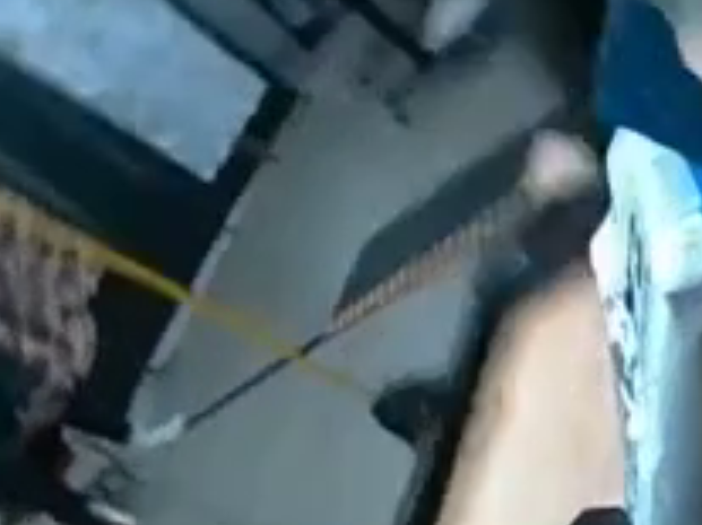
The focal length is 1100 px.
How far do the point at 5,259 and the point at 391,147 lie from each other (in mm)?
1643

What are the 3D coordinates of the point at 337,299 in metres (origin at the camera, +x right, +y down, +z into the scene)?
(-0.031, 0.141, 4.060)

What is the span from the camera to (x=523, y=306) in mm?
721

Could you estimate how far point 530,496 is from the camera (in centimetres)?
57.6

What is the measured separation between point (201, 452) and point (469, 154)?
1584 millimetres

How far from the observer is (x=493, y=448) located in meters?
0.65

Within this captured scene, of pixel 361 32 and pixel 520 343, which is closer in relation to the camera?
pixel 520 343

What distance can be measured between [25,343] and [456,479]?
427.0 cm

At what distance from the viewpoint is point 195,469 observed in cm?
436.3

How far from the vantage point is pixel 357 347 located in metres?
3.65

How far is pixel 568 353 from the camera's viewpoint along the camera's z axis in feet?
2.11

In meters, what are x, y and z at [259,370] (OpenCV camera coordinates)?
(-0.328, 0.423, 4.333)

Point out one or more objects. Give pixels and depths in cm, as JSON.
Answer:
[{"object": "candy", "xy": [679, 408], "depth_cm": 7.7}]

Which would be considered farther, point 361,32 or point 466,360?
point 361,32

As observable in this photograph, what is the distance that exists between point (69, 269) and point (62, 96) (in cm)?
83.9

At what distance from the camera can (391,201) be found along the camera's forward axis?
13.775 feet

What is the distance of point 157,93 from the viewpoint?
5.48 metres

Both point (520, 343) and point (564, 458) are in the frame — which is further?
point (520, 343)
